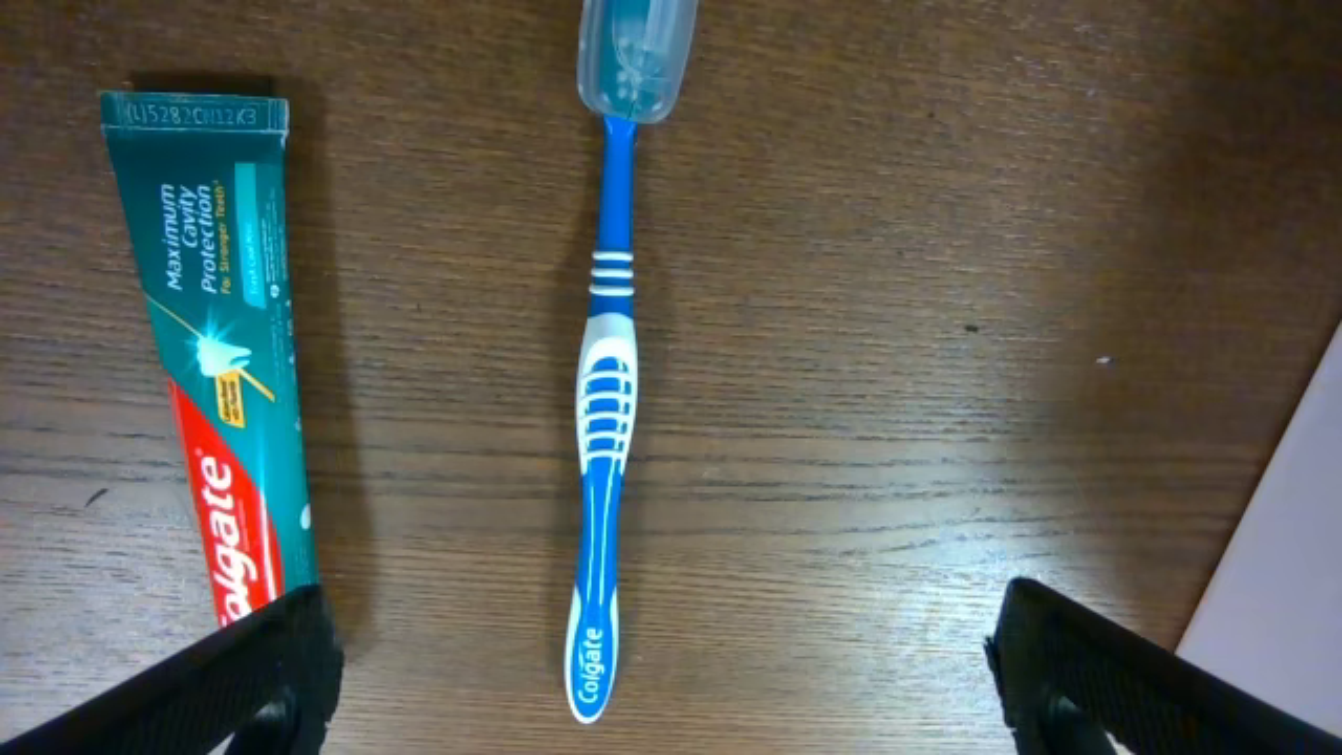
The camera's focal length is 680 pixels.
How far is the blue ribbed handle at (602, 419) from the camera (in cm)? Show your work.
Real size ≈ 1.2 cm
Edge pixels: (576, 419), (633, 421)
Apparent size = √((633 − 576)² + (421 − 419)²) = 57 px
Distance from the camera = focal length × real size / apparent size = 680 × 1.2 / 57 = 14.3 cm
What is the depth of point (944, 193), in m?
0.149
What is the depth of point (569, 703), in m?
0.189
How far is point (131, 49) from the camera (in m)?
0.129
